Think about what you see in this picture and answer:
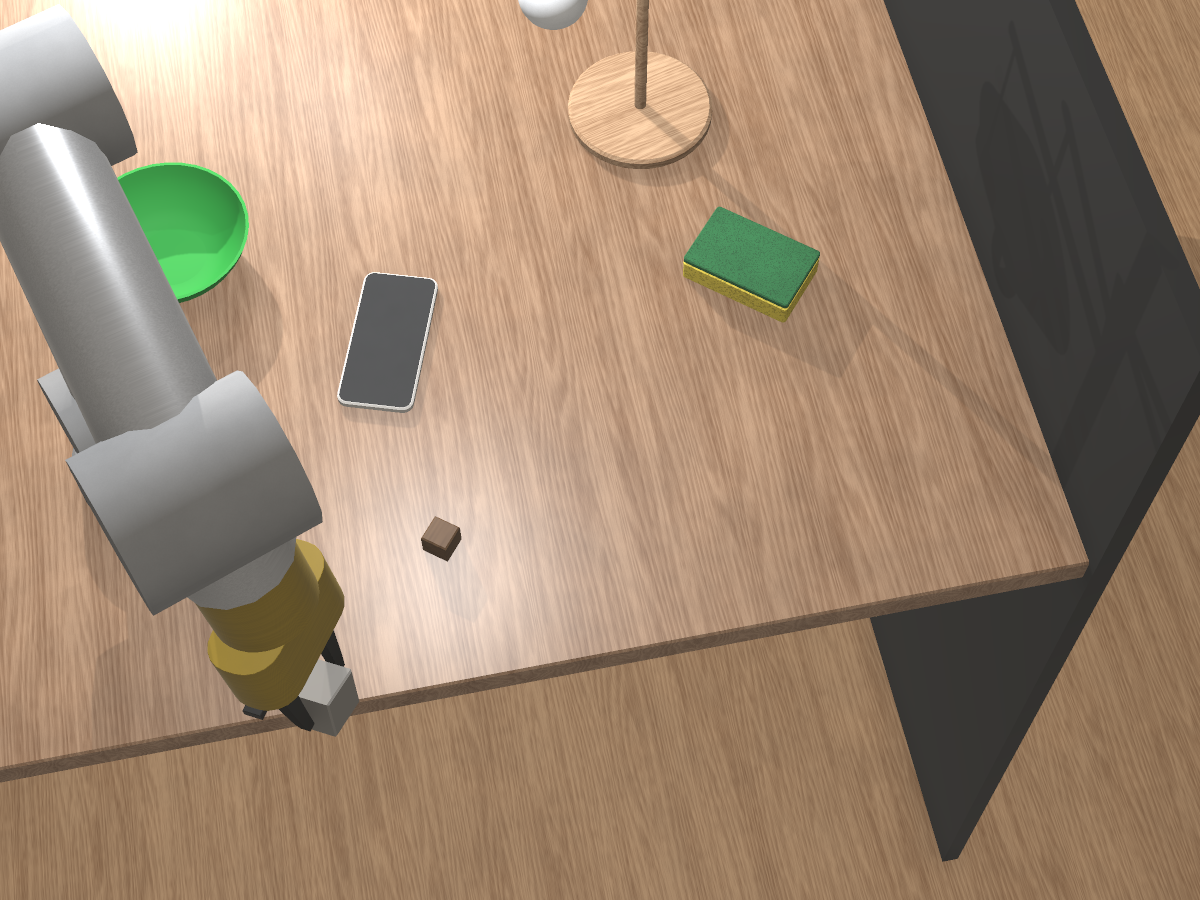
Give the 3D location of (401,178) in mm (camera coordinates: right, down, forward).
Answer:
(-193, -264, 1822)

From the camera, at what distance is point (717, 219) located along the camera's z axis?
175.9 cm

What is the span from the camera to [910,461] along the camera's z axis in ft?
5.467

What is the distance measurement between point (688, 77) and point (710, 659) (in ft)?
2.928

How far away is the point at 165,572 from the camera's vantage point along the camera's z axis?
105.5cm

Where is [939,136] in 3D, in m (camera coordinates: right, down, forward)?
(0.331, -0.305, 1.825)

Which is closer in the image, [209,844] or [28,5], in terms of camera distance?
[28,5]

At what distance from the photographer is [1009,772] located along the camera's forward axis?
2398 mm

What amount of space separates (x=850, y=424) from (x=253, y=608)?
0.705 m

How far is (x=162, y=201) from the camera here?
70.47 inches

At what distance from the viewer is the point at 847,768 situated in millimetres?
2402

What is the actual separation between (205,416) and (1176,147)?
85.86 inches

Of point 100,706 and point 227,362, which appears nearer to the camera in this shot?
point 100,706

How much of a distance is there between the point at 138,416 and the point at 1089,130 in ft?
2.544

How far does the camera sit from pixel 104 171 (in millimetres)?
1142

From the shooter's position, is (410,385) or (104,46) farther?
(104,46)

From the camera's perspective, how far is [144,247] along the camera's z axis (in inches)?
44.49

